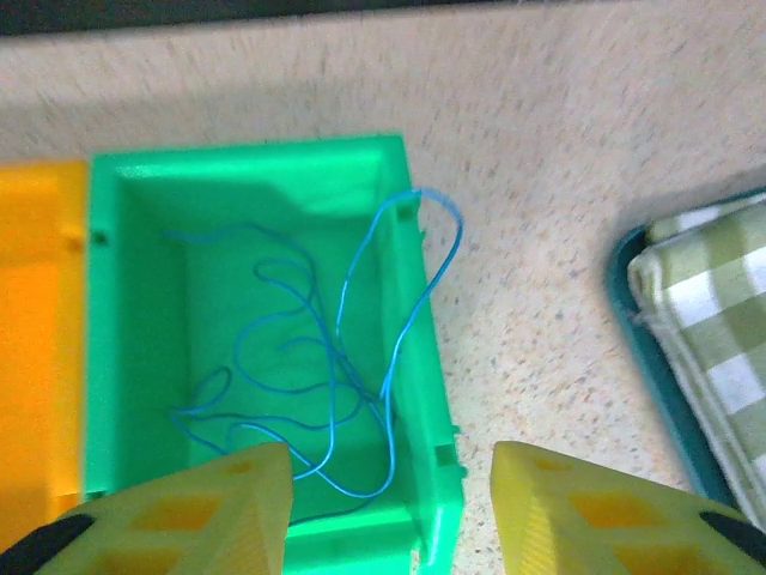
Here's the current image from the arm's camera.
[request] Is the yellow bin near <41, 194> found to the left or right of the green plastic bin near <171, 302> in this wrist-cam image?
[reply] Left
[request] Say the robot moves its gripper 4 cm forward in the direction it's pointing. Would the fingertips end up past where they'd be level with the yellow bin near <41, 194>? (yes/no)
[reply] No
[request] Moving the green plastic bin near <171, 302> toward the yellow bin near <41, 194>: up or down, as seen in the picture?
[reply] Up
